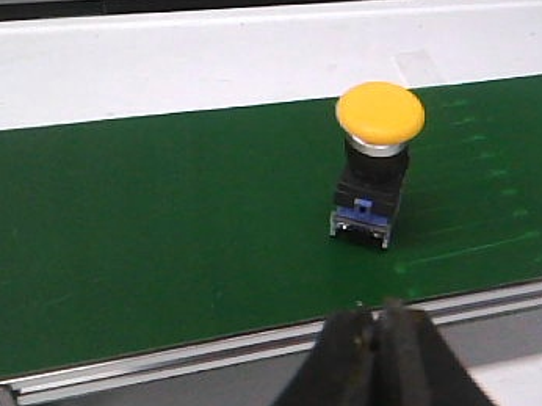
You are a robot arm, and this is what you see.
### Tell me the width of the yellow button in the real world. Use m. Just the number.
0.036

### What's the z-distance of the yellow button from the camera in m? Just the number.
0.321

